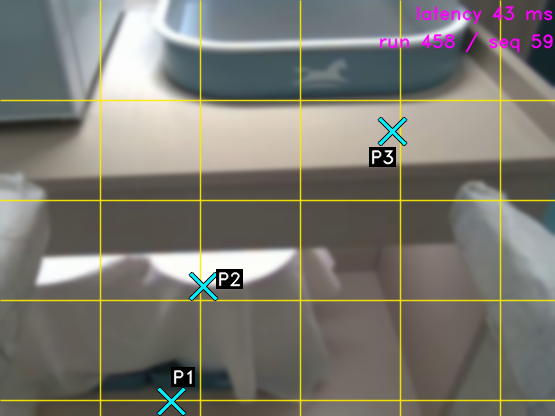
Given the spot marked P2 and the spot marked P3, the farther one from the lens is the spot marked P2.
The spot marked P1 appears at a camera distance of 0.801 metres.
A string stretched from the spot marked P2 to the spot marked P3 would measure 0.317 metres.
